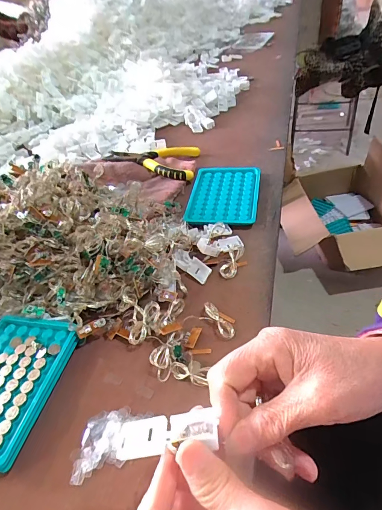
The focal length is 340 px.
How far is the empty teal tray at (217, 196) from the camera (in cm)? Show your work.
Edges: (188, 198), (258, 198)
Actual span across the view ≈ 10.0 cm
Span in pixels = 258 - 188 = 70 px
Distance = focal length * actual span / span in pixels = 340 * 10.0 / 70 = 48.6 cm
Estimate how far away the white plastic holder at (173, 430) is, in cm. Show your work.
Edges: (118, 439), (217, 427)
Actual span across the view ≈ 5.5 cm
Span in pixels = sqrt((217 - 118)^2 + (439 - 427)^2) = 100 px
Distance = focal length * actual span / span in pixels = 340 * 5.5 / 100 = 18.7 cm
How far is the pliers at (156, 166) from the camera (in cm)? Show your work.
Edges: (103, 158), (196, 158)
Actual span across the view ≈ 15.5 cm
Span in pixels = 196 - 103 = 93 px
Distance = focal length * actual span / span in pixels = 340 * 15.5 / 93 = 56.7 cm
